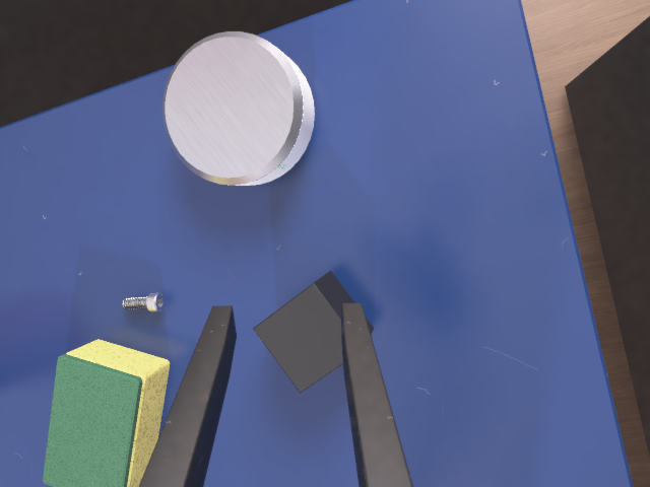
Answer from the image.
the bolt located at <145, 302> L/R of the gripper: left
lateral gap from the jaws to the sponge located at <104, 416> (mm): 125 left
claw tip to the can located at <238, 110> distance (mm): 162
